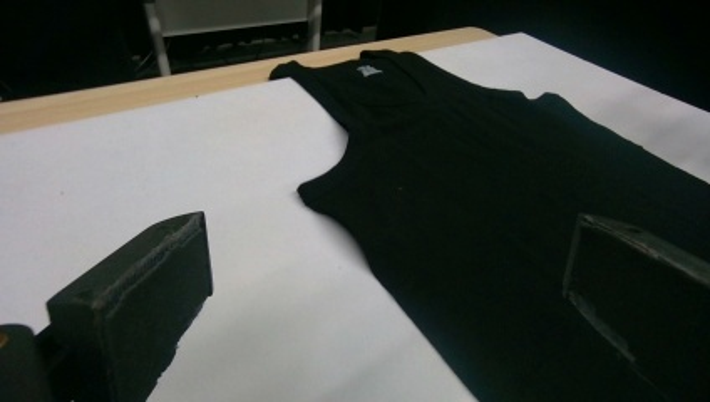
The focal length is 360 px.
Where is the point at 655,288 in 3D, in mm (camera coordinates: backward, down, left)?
(-67, 16, -56)

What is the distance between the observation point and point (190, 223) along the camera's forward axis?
0.080m

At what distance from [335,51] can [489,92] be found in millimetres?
244

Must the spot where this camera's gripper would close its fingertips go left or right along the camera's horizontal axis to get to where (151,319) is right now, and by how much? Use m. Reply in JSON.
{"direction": "left", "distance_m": 0.047}

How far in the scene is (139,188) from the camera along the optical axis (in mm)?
273

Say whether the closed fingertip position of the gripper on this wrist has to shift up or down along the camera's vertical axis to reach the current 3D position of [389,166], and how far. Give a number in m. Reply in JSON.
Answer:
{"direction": "up", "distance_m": 0.038}

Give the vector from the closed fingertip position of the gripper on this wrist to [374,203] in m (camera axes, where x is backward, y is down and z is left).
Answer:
(-0.171, -0.006, -0.005)

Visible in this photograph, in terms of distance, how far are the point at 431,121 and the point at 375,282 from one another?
0.214 m

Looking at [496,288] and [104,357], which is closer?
[104,357]

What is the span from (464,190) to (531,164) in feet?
0.304

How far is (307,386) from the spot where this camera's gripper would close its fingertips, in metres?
0.121

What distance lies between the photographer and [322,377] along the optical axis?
192mm

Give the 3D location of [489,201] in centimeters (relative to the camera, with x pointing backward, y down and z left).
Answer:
(-30.6, 0.0, -11.3)

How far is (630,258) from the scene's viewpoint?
0.237 feet

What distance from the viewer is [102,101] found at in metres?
0.384

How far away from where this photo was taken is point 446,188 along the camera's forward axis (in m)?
0.311

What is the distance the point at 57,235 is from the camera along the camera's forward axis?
23.4 centimetres

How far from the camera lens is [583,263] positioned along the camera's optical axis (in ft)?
0.275

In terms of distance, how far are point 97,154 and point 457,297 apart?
298 mm

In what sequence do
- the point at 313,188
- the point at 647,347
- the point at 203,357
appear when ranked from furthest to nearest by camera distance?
the point at 313,188, the point at 203,357, the point at 647,347

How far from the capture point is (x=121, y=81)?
132.9 centimetres

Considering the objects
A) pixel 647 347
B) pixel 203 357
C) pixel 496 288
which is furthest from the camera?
pixel 496 288

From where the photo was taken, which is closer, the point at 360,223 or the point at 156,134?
the point at 360,223

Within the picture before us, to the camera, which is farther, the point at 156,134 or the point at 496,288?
the point at 156,134

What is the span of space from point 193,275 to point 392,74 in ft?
1.421

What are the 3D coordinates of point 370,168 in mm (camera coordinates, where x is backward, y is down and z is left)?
(-314, -28, -14)

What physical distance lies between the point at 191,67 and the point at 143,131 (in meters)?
1.639
